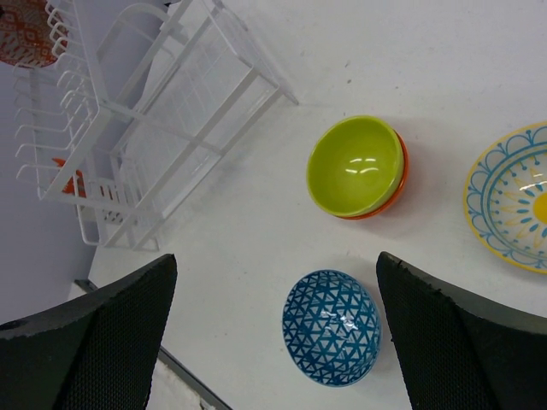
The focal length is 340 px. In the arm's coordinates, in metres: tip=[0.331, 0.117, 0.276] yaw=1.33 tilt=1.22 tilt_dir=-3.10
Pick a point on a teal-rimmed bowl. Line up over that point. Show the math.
Teal-rimmed bowl: at (513, 196)
Spot straight below the gripper: (431, 276)
Offset right in the image ≈ 0.083 m
Offset up in the image ≈ 0.067 m
Image right, in the arm's axes = (cos(yaw), sin(yaw)) = (cos(1.33), sin(1.33)) = (0.238, 0.971)
Image up, in the arm's axes = (-sin(yaw), cos(yaw)) = (-0.971, 0.238)
Move = offset right × image right + offset up × image up = 0.083 × (0.238, 0.971) + 0.067 × (-0.971, 0.238) = (-0.045, 0.097) m
New position = tip + move = (0.331, 0.117) + (-0.045, 0.097) = (0.286, 0.214) m
Length of the move = √((-0.045)² + 0.097²) = 0.107 m
Already lined up (within 0.02 m)? 0.107 ≥ 0.02, so no
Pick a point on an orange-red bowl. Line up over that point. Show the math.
Orange-red bowl: at (403, 182)
Spot straight below the gripper: (431, 276)
Offset right in the image ≈ -0.004 m
Offset up in the image ≈ 0.091 m
Image right, in the arm's axes = (cos(yaw), sin(yaw)) = (cos(1.33), sin(1.33)) = (0.238, 0.971)
Image up, in the arm's axes = (-sin(yaw), cos(yaw)) = (-0.971, 0.238)
Move = offset right × image right + offset up × image up = -0.004 × (0.238, 0.971) + 0.091 × (-0.971, 0.238) = (-0.089, 0.018) m
New position = tip + move = (0.331, 0.117) + (-0.089, 0.018) = (0.242, 0.135) m
Length of the move = √((-0.089)² + 0.018²) = 0.091 m
Already lined up (within 0.02 m)? 0.091 ≥ 0.02, so no
